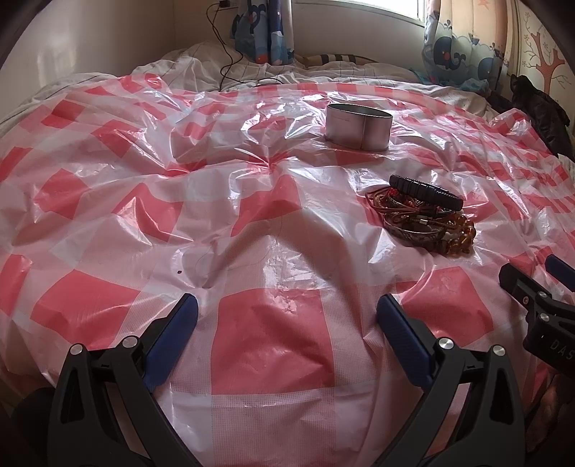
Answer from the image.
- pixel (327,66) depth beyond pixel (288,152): 504 millimeters
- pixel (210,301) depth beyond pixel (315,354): 30 millimeters
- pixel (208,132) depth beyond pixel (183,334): 203 millimeters
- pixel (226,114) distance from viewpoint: 356 millimeters
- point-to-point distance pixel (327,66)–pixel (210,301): 1042 millimeters
